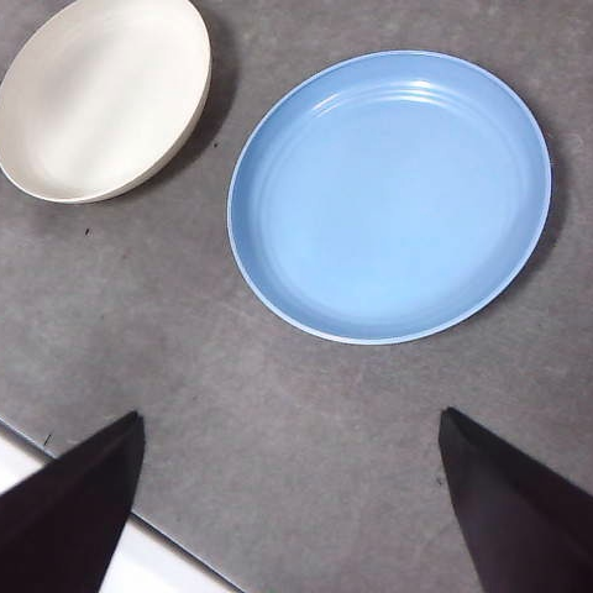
1. Teleop here, how wide is the blue plate at (x=389, y=190) so I can set the jaws?
About 19.9 centimeters.
